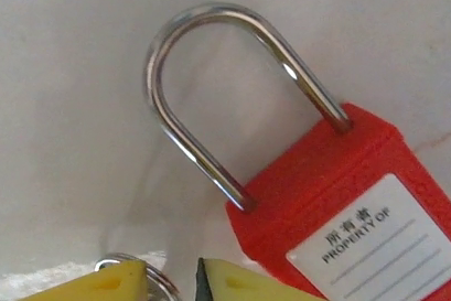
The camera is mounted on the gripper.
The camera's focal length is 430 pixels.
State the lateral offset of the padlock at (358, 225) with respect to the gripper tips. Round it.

4 cm to the right

